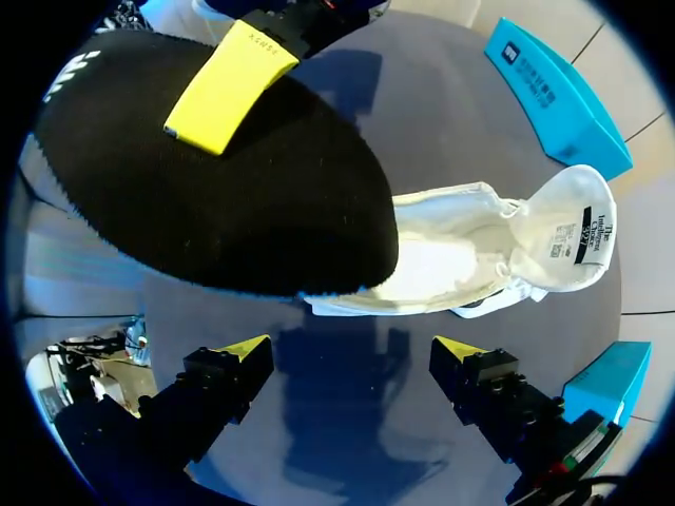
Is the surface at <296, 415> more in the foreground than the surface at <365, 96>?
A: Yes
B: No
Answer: A
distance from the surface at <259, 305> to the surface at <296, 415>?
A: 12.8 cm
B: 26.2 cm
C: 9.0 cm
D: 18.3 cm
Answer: A
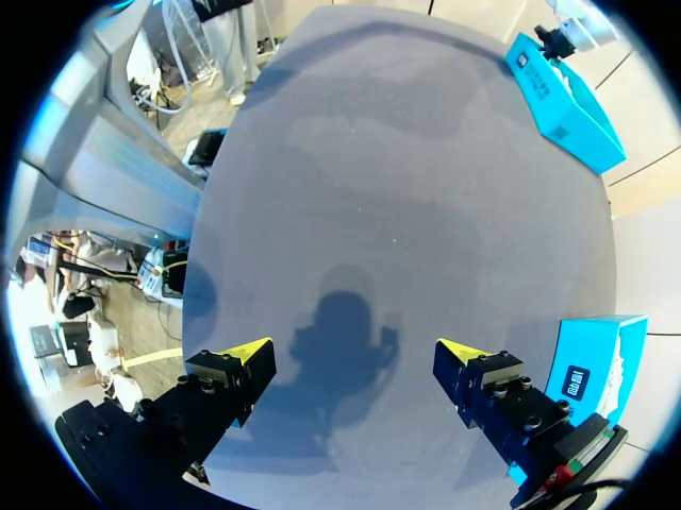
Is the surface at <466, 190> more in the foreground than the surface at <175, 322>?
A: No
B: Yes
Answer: B
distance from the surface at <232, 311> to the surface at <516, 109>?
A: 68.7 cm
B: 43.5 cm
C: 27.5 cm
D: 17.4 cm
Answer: A
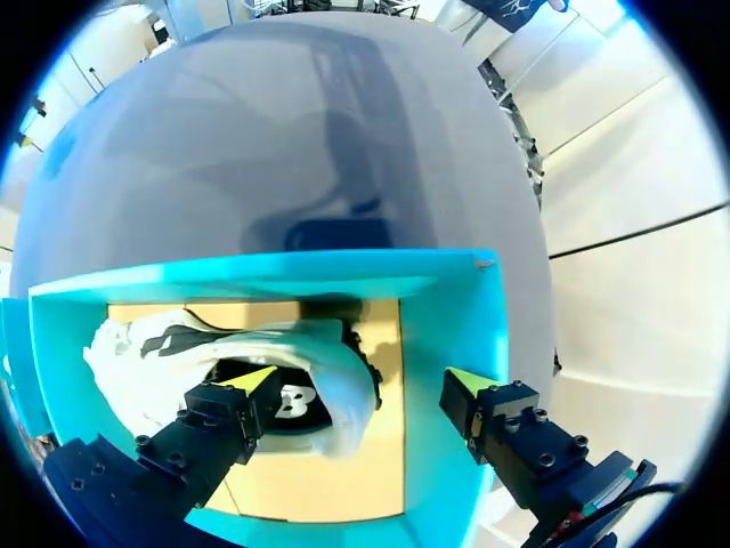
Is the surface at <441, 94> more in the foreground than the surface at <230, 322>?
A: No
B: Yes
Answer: A
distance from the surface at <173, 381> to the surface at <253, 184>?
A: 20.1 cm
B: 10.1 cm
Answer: A
